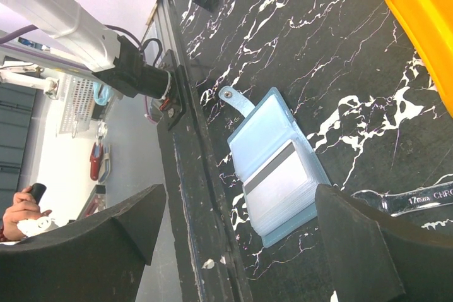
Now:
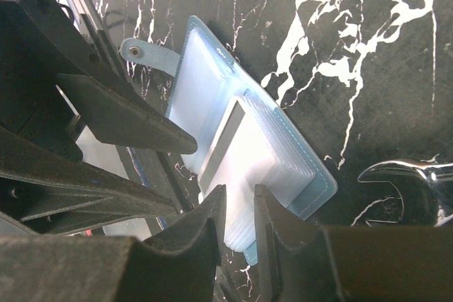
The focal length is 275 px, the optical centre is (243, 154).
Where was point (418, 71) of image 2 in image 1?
[388, 151]
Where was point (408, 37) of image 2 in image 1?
[387, 136]
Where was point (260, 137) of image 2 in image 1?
[301, 164]
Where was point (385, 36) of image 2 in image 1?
[377, 132]
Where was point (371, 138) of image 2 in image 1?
[361, 178]
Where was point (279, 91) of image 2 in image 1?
[317, 144]
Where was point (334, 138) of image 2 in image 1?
[341, 174]
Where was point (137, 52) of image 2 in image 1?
[228, 95]
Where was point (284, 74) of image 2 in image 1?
[322, 136]
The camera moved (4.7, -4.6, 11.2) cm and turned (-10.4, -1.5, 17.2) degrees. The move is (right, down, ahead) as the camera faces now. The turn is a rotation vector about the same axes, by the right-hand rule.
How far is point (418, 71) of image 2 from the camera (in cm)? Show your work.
Match in image 1: (388, 151)
Lens distortion: small
With the camera's turn undone = (388, 151) rotated by (10.4, 1.5, -17.2) degrees = (387, 54)
Disparity in x = 387 - 418 = -31 px
Pixels from centre = 387 - 243 = 144 px
Depth = (focal length * move right - pixels from centre * move ahead) / disparity = (275 * 4.7 - 144 * 11.2) / (-31) = (1292.5 - 1612.8) / (-31) = -320.3 / (-31) = 10.3 cm
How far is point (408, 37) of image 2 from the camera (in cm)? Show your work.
Match in image 1: (387, 136)
Lens distortion: small
With the camera's turn undone = (387, 136) rotated by (10.4, 1.5, -17.2) degrees = (383, 39)
Disparity in x = 383 - 408 = -25 px
Pixels from centre = 383 - 243 = 140 px
Depth = (focal length * move right - pixels from centre * move ahead) / disparity = (275 * 4.7 - 140 * 11.2) / (-25) = (1292.5 - 1568) / (-25) = -275.5 / (-25) = 11.0 cm
